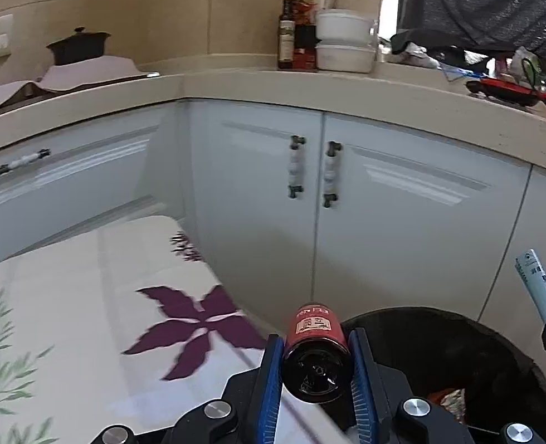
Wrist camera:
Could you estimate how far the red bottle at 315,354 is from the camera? 10.1 centimeters.
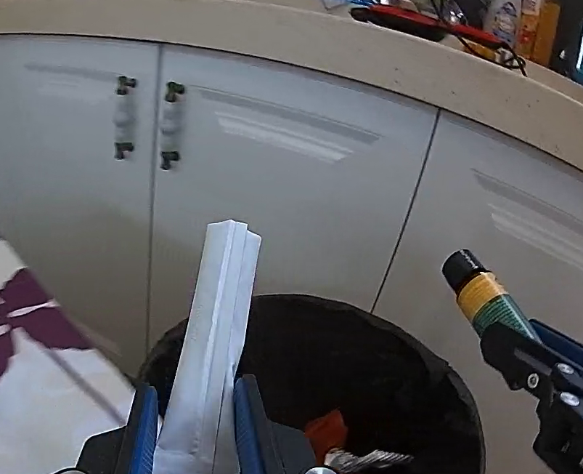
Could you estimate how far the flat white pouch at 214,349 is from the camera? 12.8 centimeters.
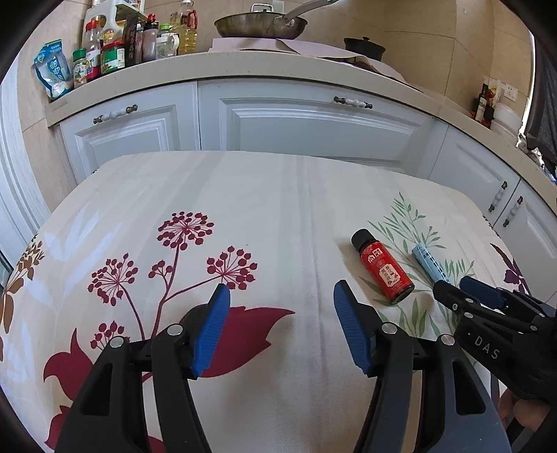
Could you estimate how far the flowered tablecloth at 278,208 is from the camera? 22.2 centimeters.
